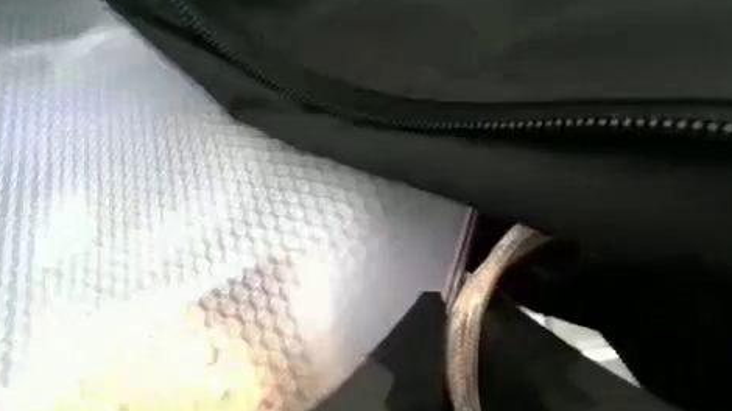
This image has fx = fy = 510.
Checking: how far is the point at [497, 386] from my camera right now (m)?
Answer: 0.077 metres
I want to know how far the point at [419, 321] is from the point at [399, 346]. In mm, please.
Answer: 11 millimetres
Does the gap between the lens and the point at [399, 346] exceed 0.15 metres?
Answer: No
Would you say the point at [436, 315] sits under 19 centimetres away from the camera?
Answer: Yes
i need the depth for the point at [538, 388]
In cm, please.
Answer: 6.2 centimetres
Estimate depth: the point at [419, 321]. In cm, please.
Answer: 8.6 centimetres
